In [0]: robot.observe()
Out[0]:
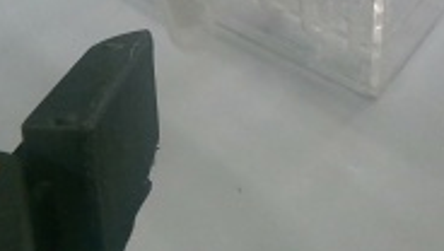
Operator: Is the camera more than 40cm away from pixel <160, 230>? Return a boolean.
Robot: false
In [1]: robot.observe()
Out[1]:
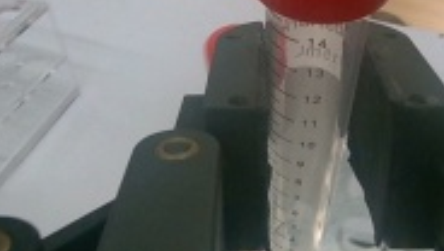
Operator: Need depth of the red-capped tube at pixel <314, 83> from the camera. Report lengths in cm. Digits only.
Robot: 7.4
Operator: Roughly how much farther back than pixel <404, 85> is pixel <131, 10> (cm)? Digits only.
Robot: 33.2
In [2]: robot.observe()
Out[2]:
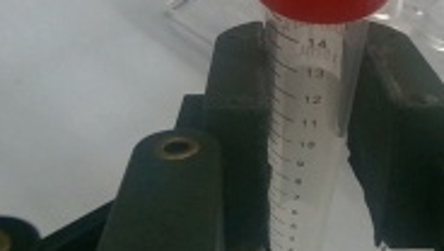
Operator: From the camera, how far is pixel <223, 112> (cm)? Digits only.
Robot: 7.6
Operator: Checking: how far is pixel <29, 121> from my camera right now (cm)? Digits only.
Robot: 23.8
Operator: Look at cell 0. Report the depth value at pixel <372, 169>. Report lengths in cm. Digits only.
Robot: 20.2
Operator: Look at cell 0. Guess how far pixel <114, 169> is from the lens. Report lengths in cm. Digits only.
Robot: 8.0
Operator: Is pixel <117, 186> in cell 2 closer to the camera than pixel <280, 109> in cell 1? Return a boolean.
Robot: false
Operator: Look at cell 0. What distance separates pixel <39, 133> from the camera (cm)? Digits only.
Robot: 7.2
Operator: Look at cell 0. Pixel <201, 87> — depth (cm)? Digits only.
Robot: 24.1
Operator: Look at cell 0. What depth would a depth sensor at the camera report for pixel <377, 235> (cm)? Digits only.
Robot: 18.7
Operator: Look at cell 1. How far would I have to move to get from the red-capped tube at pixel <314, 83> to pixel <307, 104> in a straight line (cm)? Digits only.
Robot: 0.5
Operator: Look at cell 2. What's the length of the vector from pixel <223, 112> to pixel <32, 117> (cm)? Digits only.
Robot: 18.4
